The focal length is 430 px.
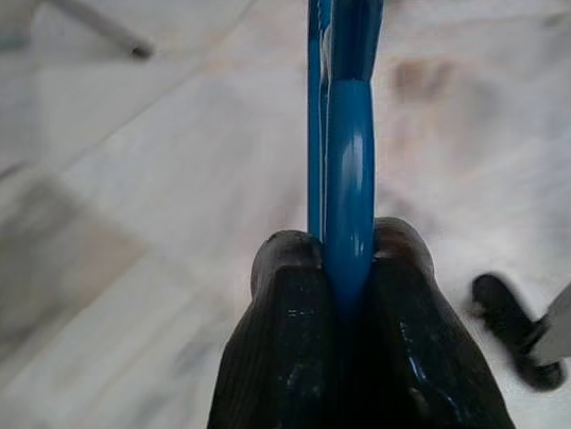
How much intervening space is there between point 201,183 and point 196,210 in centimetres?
5.2

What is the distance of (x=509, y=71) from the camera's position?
0.80m

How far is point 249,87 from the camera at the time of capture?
2.691 feet

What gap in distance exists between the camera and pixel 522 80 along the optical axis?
79.2 cm

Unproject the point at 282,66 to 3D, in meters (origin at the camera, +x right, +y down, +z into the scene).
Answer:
(-0.004, -0.282, 0.827)

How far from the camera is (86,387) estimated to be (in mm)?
691

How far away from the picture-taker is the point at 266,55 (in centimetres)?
83.7

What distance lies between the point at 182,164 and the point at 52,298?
326 millimetres

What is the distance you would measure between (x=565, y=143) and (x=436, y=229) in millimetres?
303

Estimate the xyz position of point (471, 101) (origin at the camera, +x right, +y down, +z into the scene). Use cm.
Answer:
(34.8, -21.1, 78.8)

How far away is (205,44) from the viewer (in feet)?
2.80

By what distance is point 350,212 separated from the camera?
0.244 ft

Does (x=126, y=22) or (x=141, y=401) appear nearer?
(x=141, y=401)

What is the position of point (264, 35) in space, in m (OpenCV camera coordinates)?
(-0.039, -0.349, 0.849)

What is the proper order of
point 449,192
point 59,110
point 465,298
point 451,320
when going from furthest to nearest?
point 59,110 > point 449,192 > point 465,298 > point 451,320

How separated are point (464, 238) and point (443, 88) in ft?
0.96

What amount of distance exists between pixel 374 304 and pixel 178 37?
0.90 metres

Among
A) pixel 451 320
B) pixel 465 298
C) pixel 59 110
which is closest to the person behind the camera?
pixel 451 320

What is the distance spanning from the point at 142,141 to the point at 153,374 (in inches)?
16.10

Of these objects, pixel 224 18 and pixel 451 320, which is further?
pixel 224 18

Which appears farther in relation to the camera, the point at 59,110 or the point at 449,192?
the point at 59,110

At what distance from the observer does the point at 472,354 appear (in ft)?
0.20

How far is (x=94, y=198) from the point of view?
31.28 inches
